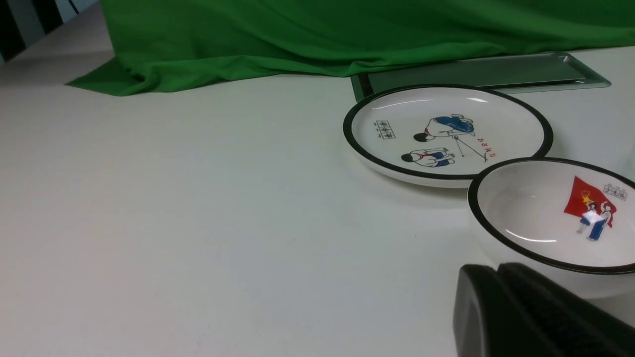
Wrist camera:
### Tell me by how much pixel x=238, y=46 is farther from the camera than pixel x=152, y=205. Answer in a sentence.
Pixel x=238, y=46 is farther from the camera than pixel x=152, y=205 by 21.7cm.

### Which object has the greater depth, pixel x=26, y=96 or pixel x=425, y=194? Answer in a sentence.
As for pixel x=26, y=96 and pixel x=425, y=194, the farther away is pixel x=26, y=96.

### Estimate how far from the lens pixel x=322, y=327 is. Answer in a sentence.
Measured from the camera, pixel x=322, y=327 is 27.6cm away.

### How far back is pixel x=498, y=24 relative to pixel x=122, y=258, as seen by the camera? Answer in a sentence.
From the viewpoint, pixel x=498, y=24 is farther than pixel x=122, y=258 by approximately 26.0cm.

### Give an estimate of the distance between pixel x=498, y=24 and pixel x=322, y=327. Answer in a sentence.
distance from pixel x=498, y=24 to pixel x=322, y=327 is roughly 50.3cm

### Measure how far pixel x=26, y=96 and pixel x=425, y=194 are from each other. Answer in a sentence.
A straight line from pixel x=26, y=96 to pixel x=425, y=194 would be 56.5cm long.

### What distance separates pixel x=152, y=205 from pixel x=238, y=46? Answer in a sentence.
The 3D distance between pixel x=152, y=205 and pixel x=238, y=46 comes to 30.2cm.

